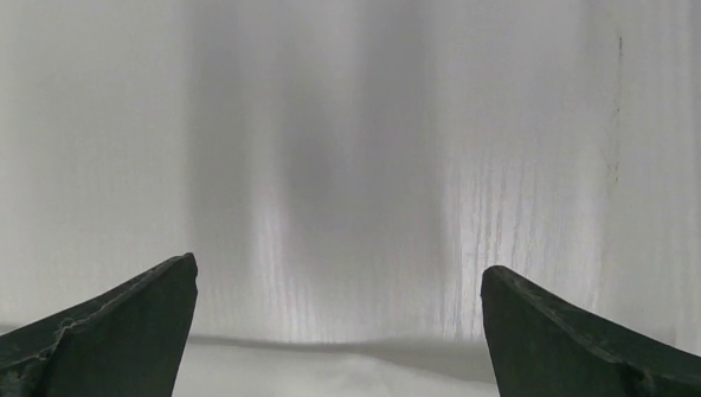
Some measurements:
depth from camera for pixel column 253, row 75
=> Approximately 7.5 inches
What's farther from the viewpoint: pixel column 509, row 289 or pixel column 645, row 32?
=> Pixel column 645, row 32
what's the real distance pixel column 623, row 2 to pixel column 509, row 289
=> Approximately 5.0 inches
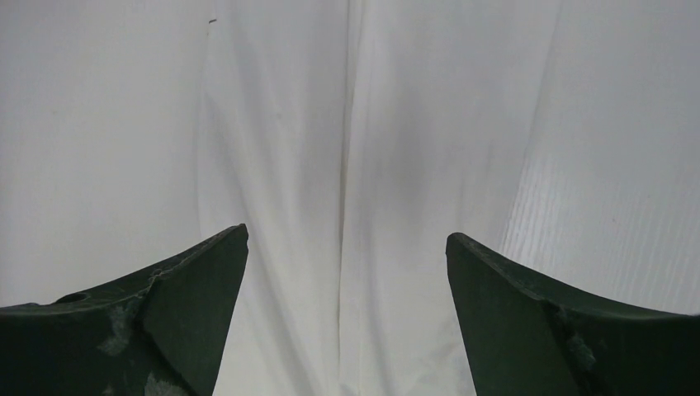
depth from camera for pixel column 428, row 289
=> Approximately 9.9 inches
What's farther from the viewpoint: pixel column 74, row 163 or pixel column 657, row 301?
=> Pixel column 74, row 163
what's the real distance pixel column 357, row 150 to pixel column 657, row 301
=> Approximately 8.6 inches
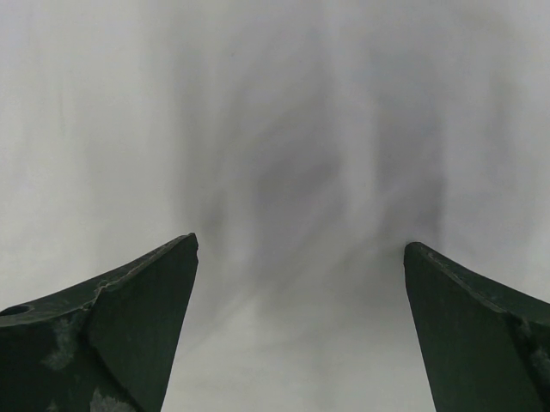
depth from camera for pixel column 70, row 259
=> Approximately 7.2 inches
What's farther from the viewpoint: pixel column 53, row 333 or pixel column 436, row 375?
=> Pixel column 436, row 375
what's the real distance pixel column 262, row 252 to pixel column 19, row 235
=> Approximately 4.6 inches
